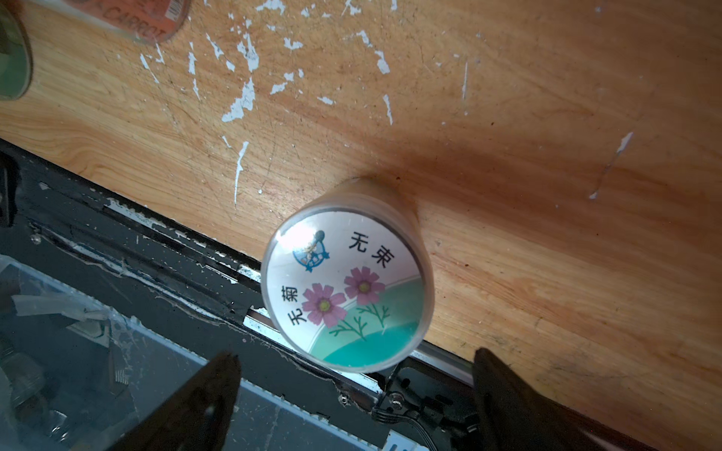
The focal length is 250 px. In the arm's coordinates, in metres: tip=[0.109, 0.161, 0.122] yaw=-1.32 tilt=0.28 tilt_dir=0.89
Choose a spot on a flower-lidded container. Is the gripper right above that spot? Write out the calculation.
Flower-lidded container: at (347, 288)
Going straight down, the gripper lands at: (364, 320)
Error right in the picture ~ -0.007 m
Error up in the picture ~ 0.015 m
Picture right, in the arm's axes = (cos(yaw), sin(yaw)) = (cos(-1.32), sin(-1.32)) = (0.248, -0.969)
Picture up, in the arm's axes = (-sin(yaw), cos(yaw)) = (0.969, 0.248)
Move = error right * picture right + error up * picture up = -0.007 * (0.248, -0.969) + 0.015 * (0.969, 0.248) = (0.013, 0.011) m
New position = tip + move = (0.109, 0.161) + (0.013, 0.011) = (0.122, 0.172) m
Distance to move = sqrt(0.013**2 + 0.011**2) = 0.017 m
Lined up (within 0.02 m)? 0.017 < 0.02, so yes
